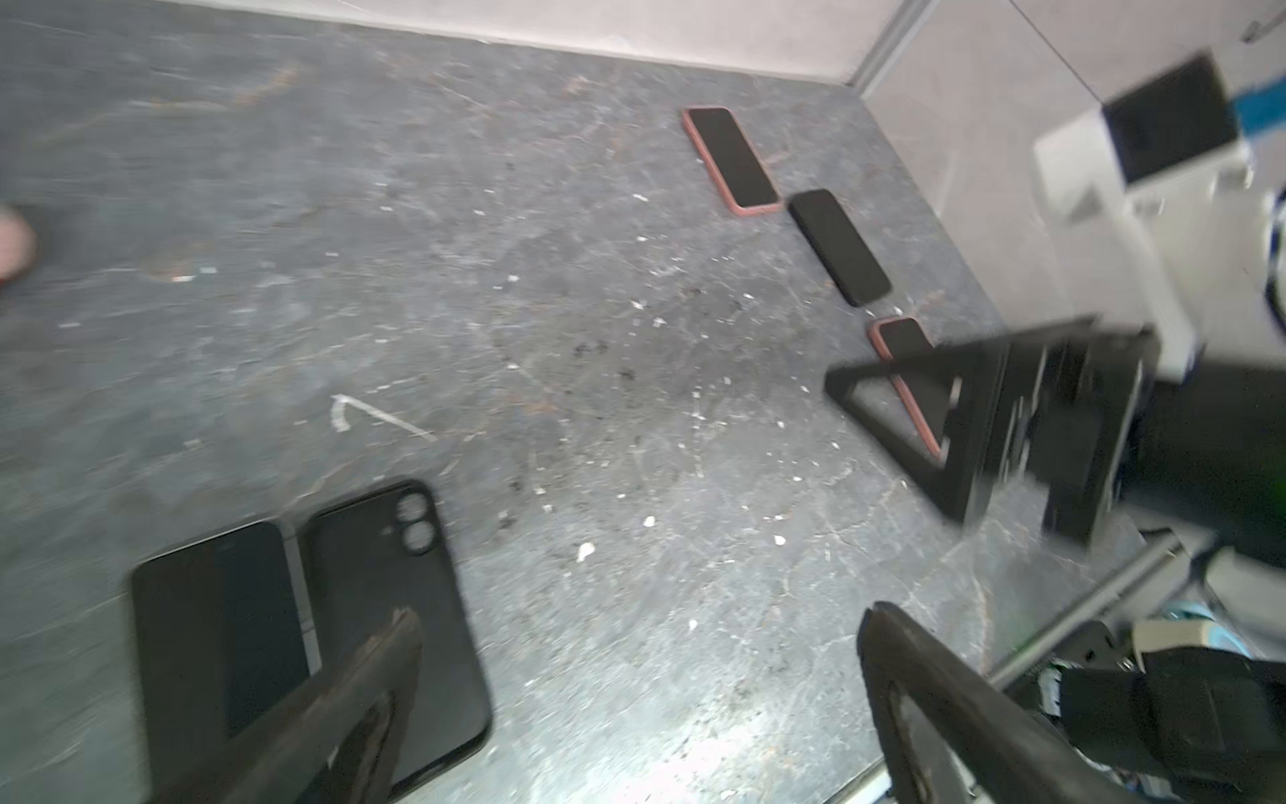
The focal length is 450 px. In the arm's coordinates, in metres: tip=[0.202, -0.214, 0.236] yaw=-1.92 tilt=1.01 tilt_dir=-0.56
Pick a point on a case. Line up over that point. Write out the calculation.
Case: pixel (396, 591)
Going straight down, the gripper lands at: (527, 647)
Error right in the picture ~ -0.080 m
Error up in the picture ~ 0.027 m
Picture right, in the arm's axes = (cos(yaw), sin(yaw)) = (cos(-1.92), sin(-1.92)) = (-0.342, -0.940)
Picture up, in the arm's axes = (-sin(yaw), cos(yaw)) = (0.940, -0.342)
Move = error right * picture right + error up * picture up = -0.080 * (-0.342, -0.940) + 0.027 * (0.940, -0.342) = (0.053, 0.066) m
Target = tip + move = (0.202, -0.214) + (0.053, 0.066) = (0.255, -0.148) m
Length of the move = sqrt(0.053**2 + 0.066**2) = 0.085 m
Lined up before the move (within 0.02 m)? 0.085 >= 0.02, so no
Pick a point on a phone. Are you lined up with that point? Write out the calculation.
Phone: pixel (216, 628)
Going straight down, the gripper lands at: (527, 647)
Error right in the picture ~ -0.163 m
Error up in the picture ~ 0.008 m
Picture right, in the arm's axes = (cos(yaw), sin(yaw)) = (cos(-1.92), sin(-1.92)) = (-0.342, -0.940)
Picture up, in the arm's axes = (-sin(yaw), cos(yaw)) = (0.940, -0.342)
Move = error right * picture right + error up * picture up = -0.163 * (-0.342, -0.940) + 0.008 * (0.940, -0.342) = (0.063, 0.150) m
Target = tip + move = (0.202, -0.214) + (0.063, 0.150) = (0.265, -0.064) m
Length of the move = sqrt(0.063**2 + 0.150**2) = 0.163 m
Lined up (within 0.02 m)? 0.163 >= 0.02, so no
